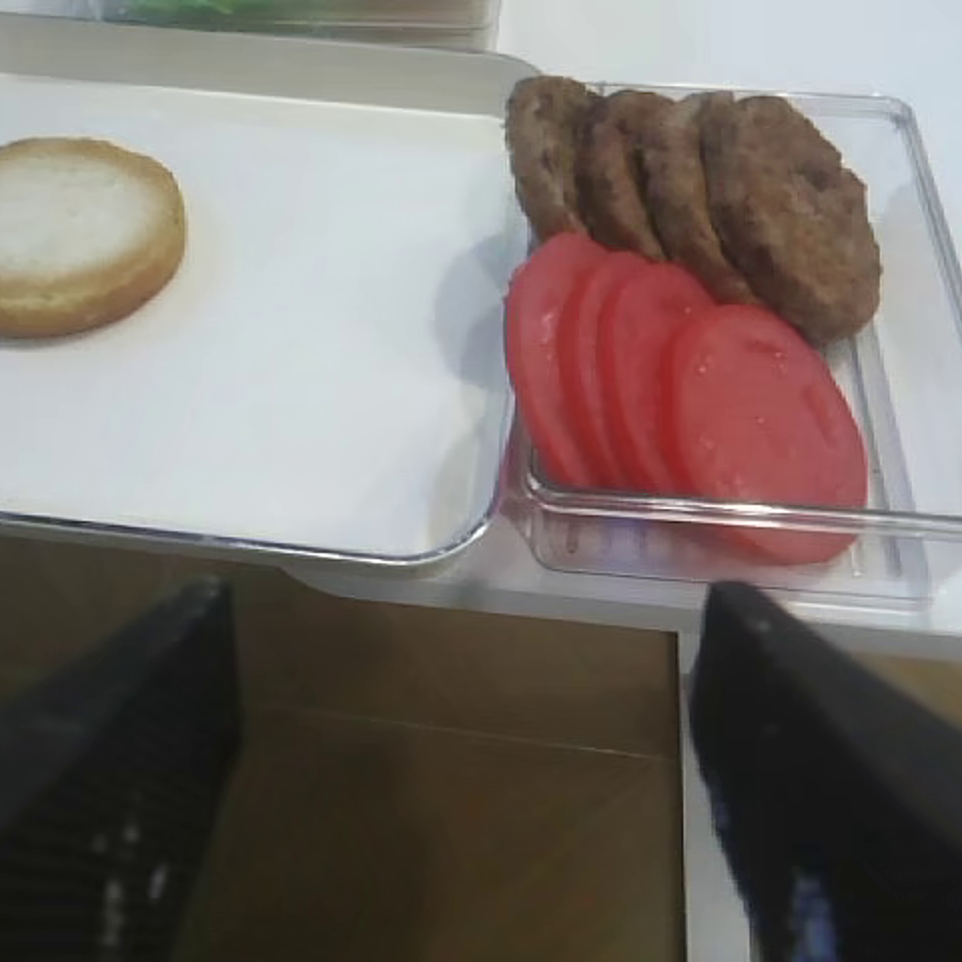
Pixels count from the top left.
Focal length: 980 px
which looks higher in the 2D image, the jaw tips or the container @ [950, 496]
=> the container @ [950, 496]
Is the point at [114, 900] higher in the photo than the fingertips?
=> no
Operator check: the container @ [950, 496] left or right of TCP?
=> right
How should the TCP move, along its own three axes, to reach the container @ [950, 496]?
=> right by 15.3 centimetres / down by 6.0 centimetres / forward by 17.9 centimetres
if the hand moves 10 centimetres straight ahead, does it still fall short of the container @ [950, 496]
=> yes
